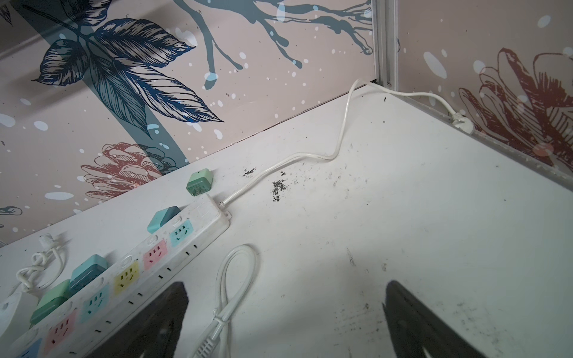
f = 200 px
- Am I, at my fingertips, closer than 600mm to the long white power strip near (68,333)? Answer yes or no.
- yes
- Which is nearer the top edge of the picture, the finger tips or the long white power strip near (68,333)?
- The finger tips are nearer the top of the picture than the long white power strip near (68,333).
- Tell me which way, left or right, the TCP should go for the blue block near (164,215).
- The answer is left.
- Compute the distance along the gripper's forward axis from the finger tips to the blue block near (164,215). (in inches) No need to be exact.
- The blue block near (164,215): 9in.
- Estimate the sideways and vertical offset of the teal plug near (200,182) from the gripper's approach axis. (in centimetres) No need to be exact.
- Go 16cm left and 10cm down.
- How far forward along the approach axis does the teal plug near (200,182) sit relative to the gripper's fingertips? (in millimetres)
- Approx. 289mm.
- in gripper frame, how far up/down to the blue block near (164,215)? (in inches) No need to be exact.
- You'd move 5in down.
